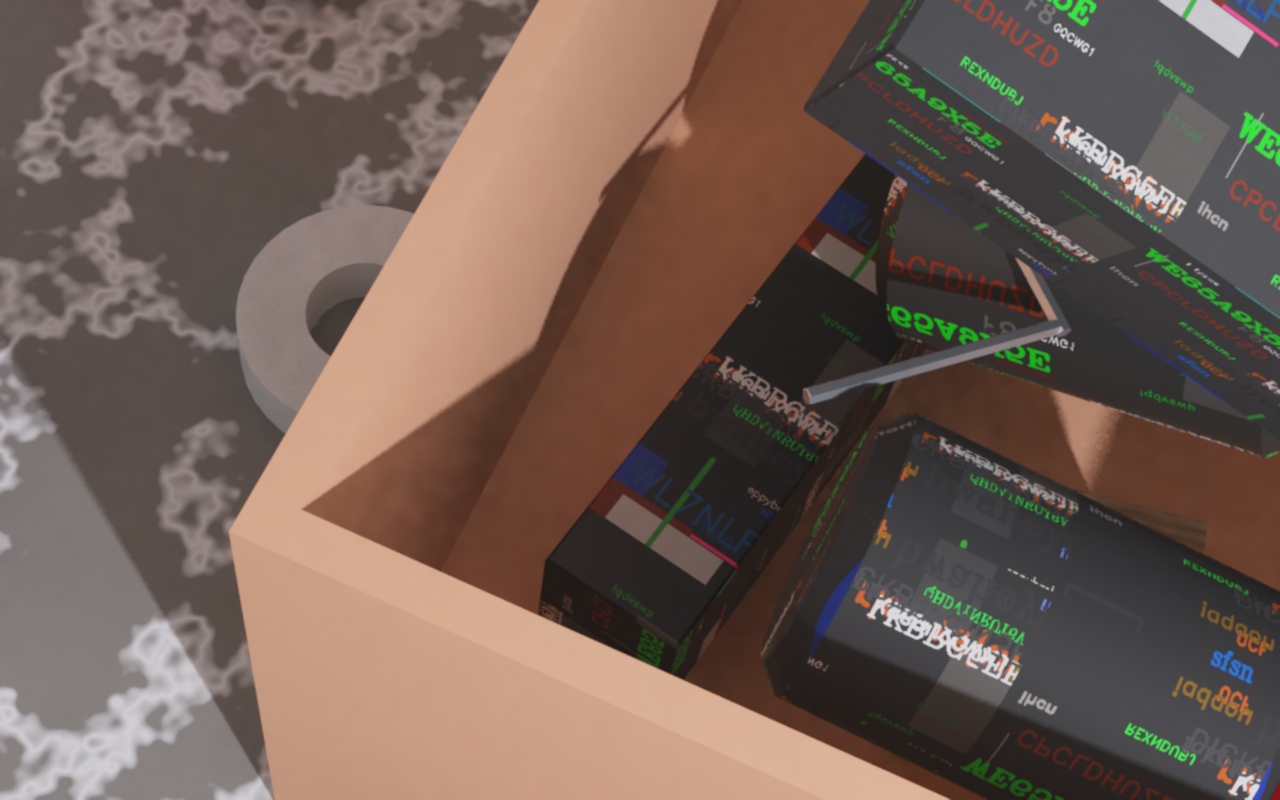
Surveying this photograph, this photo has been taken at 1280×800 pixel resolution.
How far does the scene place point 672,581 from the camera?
56.6 centimetres

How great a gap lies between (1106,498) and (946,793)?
89 mm

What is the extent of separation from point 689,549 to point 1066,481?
129 mm

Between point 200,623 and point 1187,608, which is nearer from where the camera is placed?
point 1187,608

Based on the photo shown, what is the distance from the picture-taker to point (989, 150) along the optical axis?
1.475 ft

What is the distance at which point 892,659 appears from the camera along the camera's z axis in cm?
47.8

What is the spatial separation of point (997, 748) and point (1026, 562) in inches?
1.56

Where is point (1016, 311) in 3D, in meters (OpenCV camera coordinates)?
(0.089, -0.021, 0.549)

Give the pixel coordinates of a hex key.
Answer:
[953, 354]

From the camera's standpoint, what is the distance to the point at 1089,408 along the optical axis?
653mm

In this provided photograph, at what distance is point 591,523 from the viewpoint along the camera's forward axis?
571mm

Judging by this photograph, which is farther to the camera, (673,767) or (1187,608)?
(1187,608)

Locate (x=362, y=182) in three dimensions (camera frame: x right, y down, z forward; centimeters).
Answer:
(-8.0, -6.3, 67.0)

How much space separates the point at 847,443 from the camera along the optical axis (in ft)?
2.04

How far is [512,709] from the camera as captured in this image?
44.9 centimetres

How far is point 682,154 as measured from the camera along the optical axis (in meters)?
0.68

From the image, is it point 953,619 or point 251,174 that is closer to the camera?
point 953,619

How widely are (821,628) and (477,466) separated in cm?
14.8
